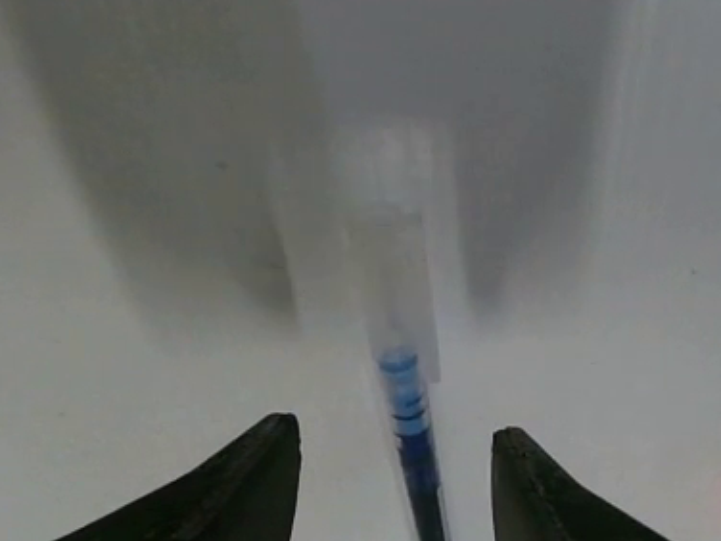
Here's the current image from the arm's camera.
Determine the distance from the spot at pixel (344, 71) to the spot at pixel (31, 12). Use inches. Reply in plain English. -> The actual distance between the spot at pixel (344, 71) and the spot at pixel (31, 12) is close to 1.9 in.
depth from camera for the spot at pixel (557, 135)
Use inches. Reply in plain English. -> Looking through the camera, the spot at pixel (557, 135) is about 5.4 in away.
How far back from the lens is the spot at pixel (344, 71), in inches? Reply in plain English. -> The spot at pixel (344, 71) lies at roughly 5.1 in from the camera.
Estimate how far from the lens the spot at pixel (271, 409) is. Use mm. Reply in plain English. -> The spot at pixel (271, 409) lies at roughly 187 mm from the camera.
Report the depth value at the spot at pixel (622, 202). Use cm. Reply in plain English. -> The camera sees the spot at pixel (622, 202) at a depth of 14.7 cm.
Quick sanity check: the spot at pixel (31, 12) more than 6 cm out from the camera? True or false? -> True.
